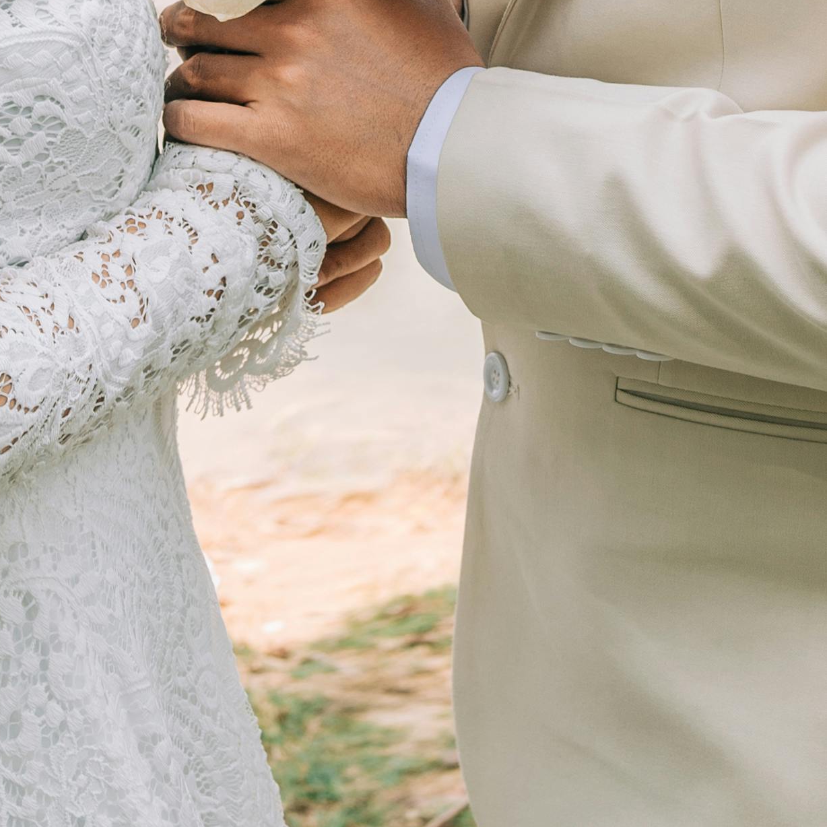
<question>Say the depth of the white shirt cuff. Reply in plain English.</question>
<answer>I'd estimate 36.6 in.</answer>
